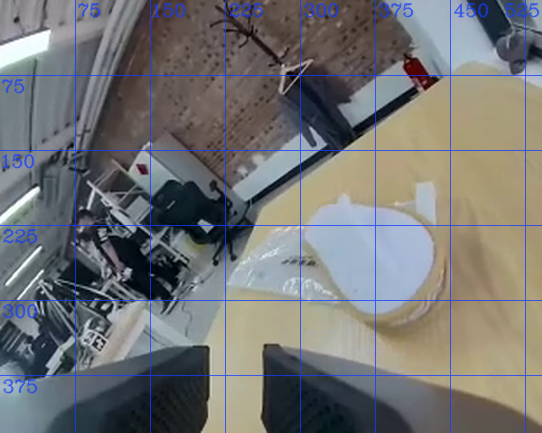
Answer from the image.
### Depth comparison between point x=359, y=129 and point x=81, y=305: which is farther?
Point x=359, y=129

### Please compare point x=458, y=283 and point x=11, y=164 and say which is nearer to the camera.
Point x=458, y=283

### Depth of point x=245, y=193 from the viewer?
360 centimeters

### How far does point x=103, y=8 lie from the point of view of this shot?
211 centimeters

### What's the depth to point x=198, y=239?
264 centimeters

